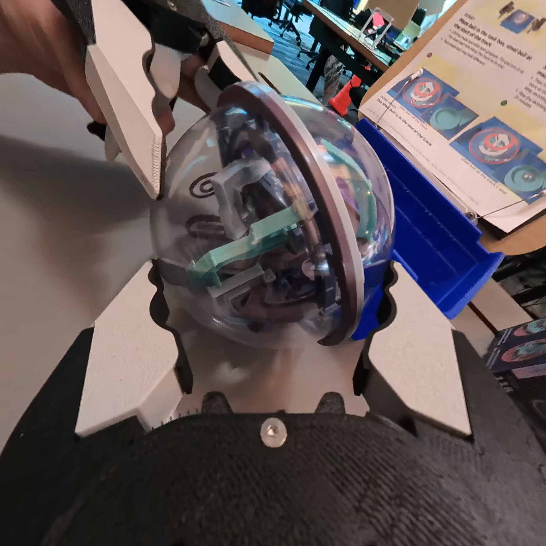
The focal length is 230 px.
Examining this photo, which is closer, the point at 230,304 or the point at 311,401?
the point at 230,304

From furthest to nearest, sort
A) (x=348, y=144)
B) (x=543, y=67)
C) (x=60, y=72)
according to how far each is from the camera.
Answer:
(x=543, y=67) > (x=60, y=72) > (x=348, y=144)

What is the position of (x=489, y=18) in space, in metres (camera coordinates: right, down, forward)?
(0.291, -0.341, 0.307)

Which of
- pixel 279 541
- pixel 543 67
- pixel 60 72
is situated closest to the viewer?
pixel 279 541

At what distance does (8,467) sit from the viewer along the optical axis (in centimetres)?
4.7

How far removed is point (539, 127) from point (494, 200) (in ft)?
0.314

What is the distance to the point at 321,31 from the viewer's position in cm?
166.8

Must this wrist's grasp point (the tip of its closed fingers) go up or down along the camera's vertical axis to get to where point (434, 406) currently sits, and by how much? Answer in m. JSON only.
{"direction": "down", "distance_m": 0.048}

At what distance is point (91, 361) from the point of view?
0.224 feet

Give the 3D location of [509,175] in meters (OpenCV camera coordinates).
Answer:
(0.304, -0.125, 0.294)

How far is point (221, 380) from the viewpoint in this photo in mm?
176

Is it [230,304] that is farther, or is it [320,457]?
[230,304]

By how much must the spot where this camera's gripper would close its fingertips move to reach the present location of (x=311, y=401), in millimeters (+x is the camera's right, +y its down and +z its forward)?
(33, 125, 43)

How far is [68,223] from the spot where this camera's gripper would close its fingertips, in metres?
0.178

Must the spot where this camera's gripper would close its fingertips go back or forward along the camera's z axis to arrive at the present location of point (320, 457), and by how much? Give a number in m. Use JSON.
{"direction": "back", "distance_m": 0.107}

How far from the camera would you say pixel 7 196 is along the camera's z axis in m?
0.184

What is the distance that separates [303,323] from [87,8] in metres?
0.169

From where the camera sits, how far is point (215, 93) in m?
0.175

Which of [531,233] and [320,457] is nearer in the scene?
[320,457]

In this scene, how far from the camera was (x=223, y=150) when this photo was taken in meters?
0.098

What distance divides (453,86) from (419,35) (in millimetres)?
5620

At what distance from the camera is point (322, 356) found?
22.4 cm

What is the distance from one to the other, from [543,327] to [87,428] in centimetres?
48.3

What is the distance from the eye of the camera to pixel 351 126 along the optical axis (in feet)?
0.364

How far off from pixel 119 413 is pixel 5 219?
0.711ft

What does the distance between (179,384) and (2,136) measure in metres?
0.304

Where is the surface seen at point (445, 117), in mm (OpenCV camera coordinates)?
(247, -222, 327)
